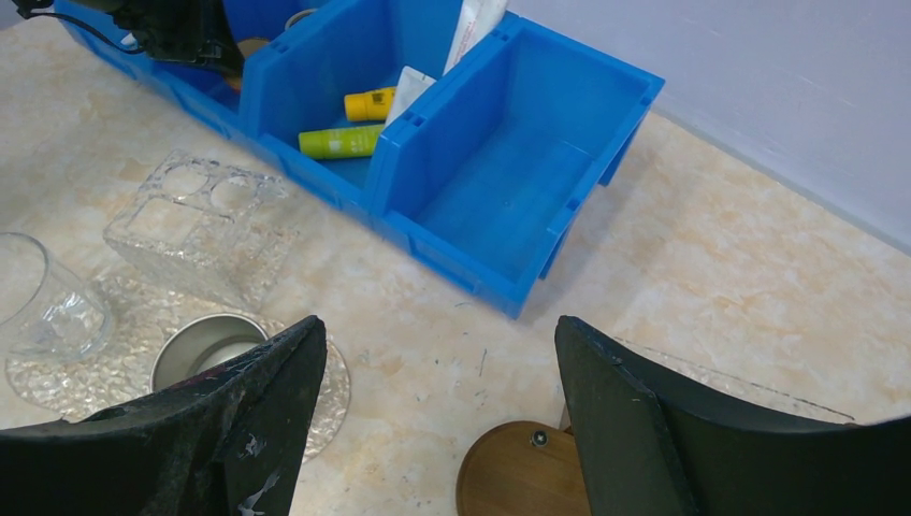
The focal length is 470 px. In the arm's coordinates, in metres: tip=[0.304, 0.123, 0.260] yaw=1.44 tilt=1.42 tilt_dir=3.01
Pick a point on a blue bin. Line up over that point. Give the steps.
Blue bin: at (473, 185)
Where the gripper would land: (432, 455)
Offset right in the picture ≈ 0.034 m
Offset up in the picture ≈ 0.261 m
Picture right, in the arm's axes = (cos(yaw), sin(yaw)) = (cos(1.44), sin(1.44)) = (0.130, 0.991)
Picture up, in the arm's axes = (-sin(yaw), cos(yaw)) = (-0.991, 0.130)
Move = offset right × picture right + offset up × picture up = 0.034 × (0.130, 0.991) + 0.261 × (-0.991, 0.130) = (-0.254, 0.068) m
Goal = tip + move = (0.304, 0.123) + (-0.254, 0.068) = (0.050, 0.191) m
Distance to move = √((-0.254)² + 0.068²) = 0.263 m
Lined up before the move (within 0.02 m)? 0.263 ≥ 0.02, so no
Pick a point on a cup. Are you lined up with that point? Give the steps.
Cup: at (55, 316)
Where the gripper would land: (432, 455)
Offset right in the picture ≈ -0.279 m
Offset up in the picture ≈ 0.080 m
Picture right, in the arm's axes = (cos(yaw), sin(yaw)) = (cos(1.44), sin(1.44)) = (0.130, 0.991)
Picture up, in the arm's axes = (-sin(yaw), cos(yaw)) = (-0.991, 0.130)
Move = offset right × picture right + offset up × picture up = -0.279 × (0.130, 0.991) + 0.080 × (-0.991, 0.130) = (-0.116, -0.266) m
Goal = tip + move = (0.304, 0.123) + (-0.116, -0.266) = (0.188, -0.143) m
Distance to move = √((-0.116)² + (-0.266)²) = 0.290 m
Lined up (within 0.02 m)? 0.290 ≥ 0.02, so no
